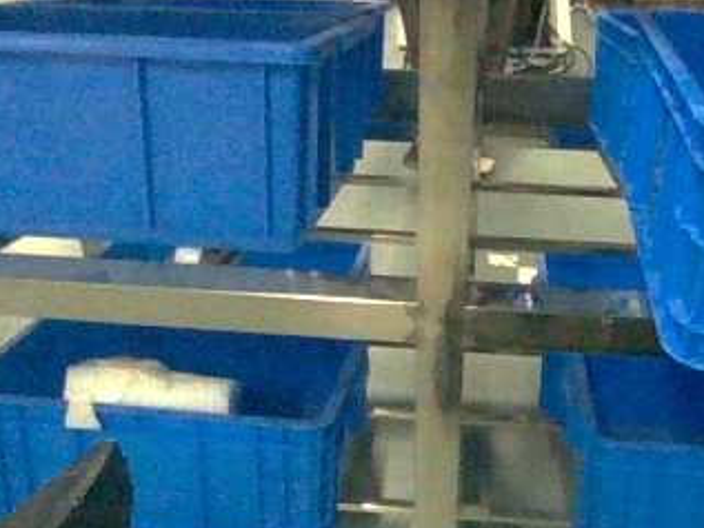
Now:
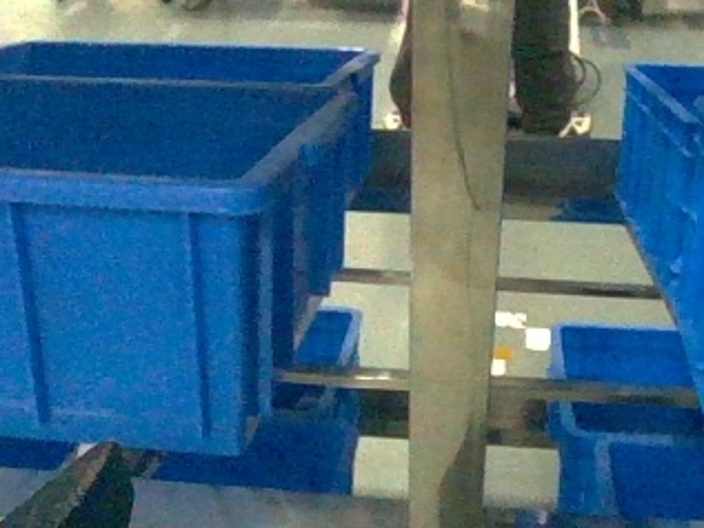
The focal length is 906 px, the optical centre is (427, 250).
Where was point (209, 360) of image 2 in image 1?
[273, 177]
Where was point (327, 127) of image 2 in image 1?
[354, 29]
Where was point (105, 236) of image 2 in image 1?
[203, 82]
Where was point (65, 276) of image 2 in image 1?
[173, 113]
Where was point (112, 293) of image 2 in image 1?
[206, 126]
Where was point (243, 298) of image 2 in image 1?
[298, 130]
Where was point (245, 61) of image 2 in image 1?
[277, 6]
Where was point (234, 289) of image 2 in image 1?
[292, 122]
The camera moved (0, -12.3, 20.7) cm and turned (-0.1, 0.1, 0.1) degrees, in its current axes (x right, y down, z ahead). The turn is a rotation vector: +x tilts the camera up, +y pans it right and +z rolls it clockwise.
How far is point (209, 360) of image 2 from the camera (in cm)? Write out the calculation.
Same point in image 1: (273, 177)
Lens distortion: small
With the camera's turn undone = (273, 177) rotated by (0.1, -0.1, -0.1) degrees = (271, 176)
Shift in y = 176 − 360 = -184 px
Pixels from centre = 176 − 250 = -74 px
Depth = (focal length × move down − pixels from centre × move ahead) / shift = (906 × (-12.3) − (-74) × 20.7) / (-184) = (-11143.8 − (-1531.8)) / (-184) = -9612 / (-184) = 52.2 cm
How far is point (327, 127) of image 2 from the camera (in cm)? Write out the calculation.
Same point in image 1: (354, 29)
Lens distortion: small
With the camera's turn undone = (354, 29) rotated by (0.1, -0.1, -0.1) degrees = (352, 27)
Shift in y = 27 − 127 = -100 px
Pixels from centre = 27 − 250 = -223 px
Depth = (focal length × move down − pixels from centre × move ahead) / shift = (906 × (-12.3) − (-223) × 20.7) / (-100) = (-11143.8 − (-4616.1)) / (-100) = -6527.7 / (-100) = 65.3 cm
